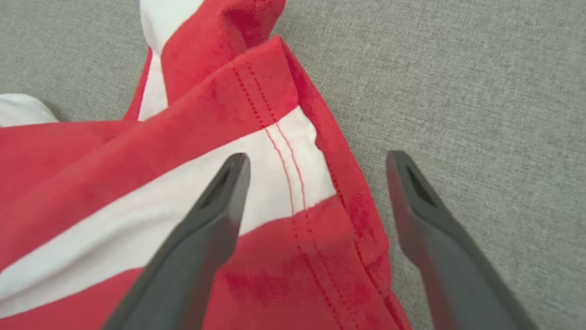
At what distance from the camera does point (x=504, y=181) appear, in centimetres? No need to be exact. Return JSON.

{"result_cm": 14}

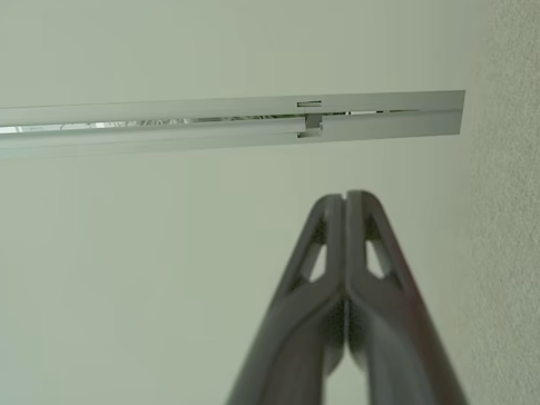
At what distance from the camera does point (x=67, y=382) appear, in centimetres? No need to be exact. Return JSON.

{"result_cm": 114}

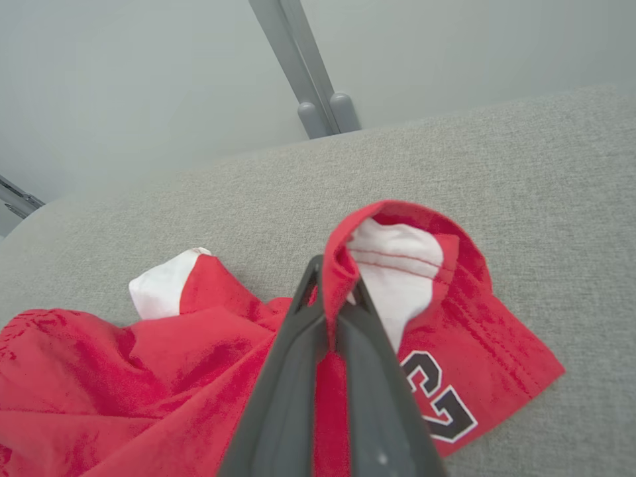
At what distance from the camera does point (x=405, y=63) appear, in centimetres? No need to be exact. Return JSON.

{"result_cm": 52}

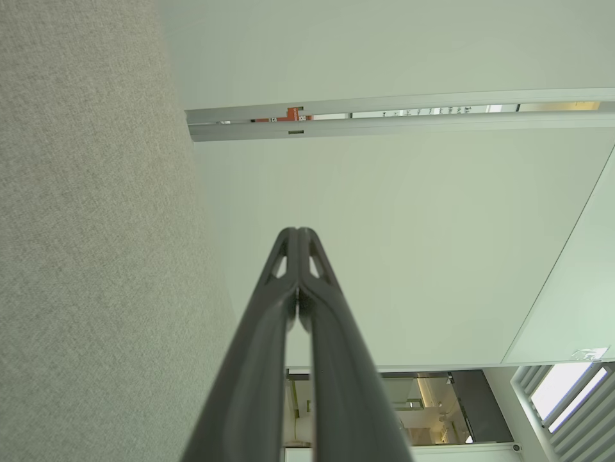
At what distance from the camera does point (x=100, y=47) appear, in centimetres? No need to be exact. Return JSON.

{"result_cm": 20}

